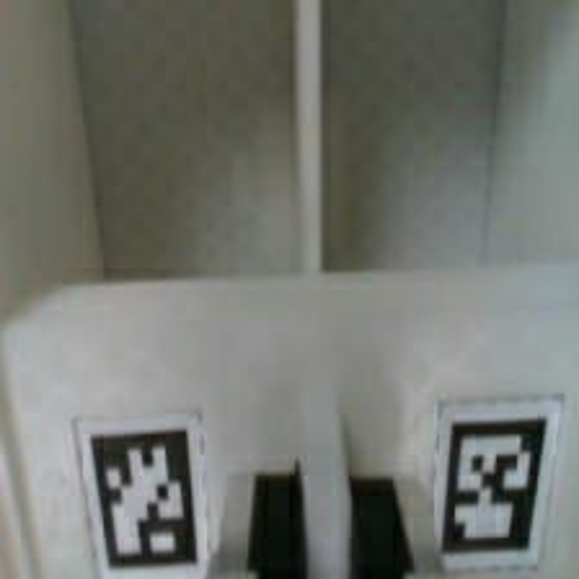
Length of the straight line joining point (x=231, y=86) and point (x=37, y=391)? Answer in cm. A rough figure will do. 7cm.
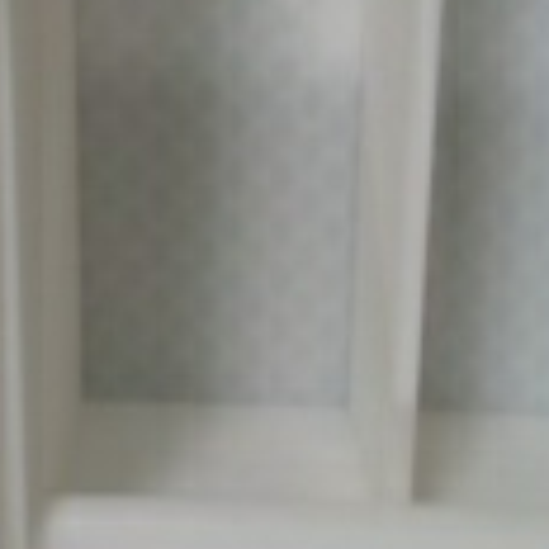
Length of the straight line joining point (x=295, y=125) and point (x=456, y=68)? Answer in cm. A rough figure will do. 4cm.
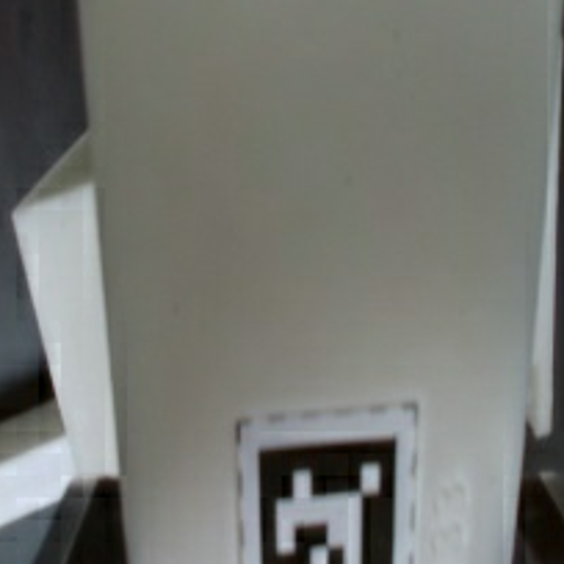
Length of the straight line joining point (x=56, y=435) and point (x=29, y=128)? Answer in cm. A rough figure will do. 9cm.
